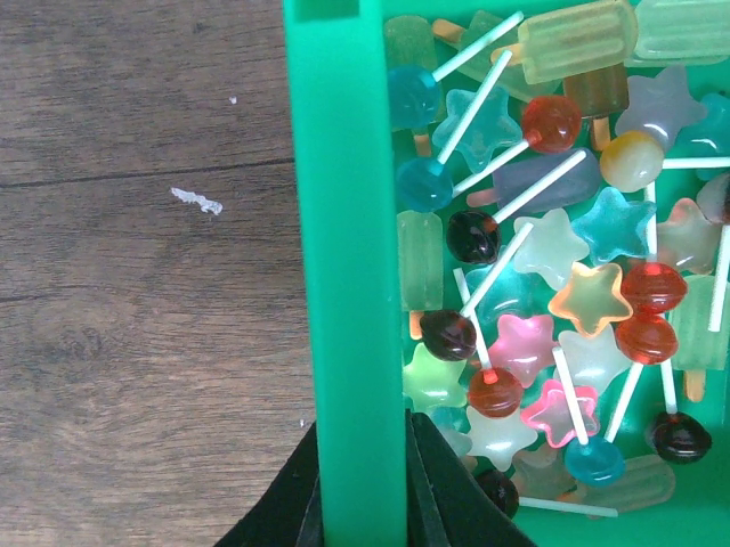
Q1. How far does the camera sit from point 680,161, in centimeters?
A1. 11.6

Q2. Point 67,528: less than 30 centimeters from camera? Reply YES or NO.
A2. YES

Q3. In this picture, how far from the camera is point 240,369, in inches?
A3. 5.2

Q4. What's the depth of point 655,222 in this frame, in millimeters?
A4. 121

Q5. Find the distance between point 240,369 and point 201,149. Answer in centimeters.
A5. 6.4

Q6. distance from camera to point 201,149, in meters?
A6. 0.122

